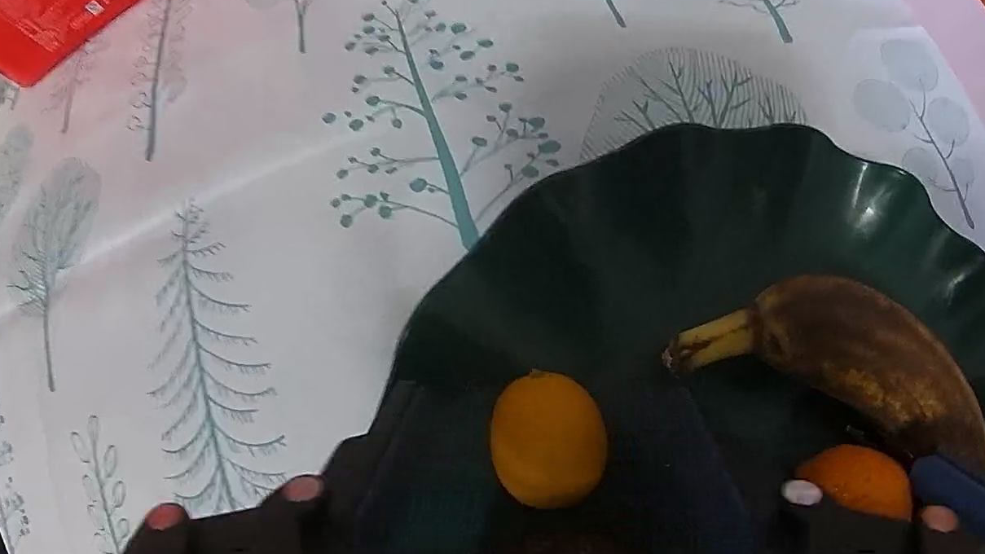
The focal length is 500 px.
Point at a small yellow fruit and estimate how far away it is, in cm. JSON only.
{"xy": [547, 425], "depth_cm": 12.0}
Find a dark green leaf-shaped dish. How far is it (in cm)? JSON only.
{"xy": [646, 241], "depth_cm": 14.8}
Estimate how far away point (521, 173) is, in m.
0.172
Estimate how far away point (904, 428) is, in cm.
11.7
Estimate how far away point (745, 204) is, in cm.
15.0
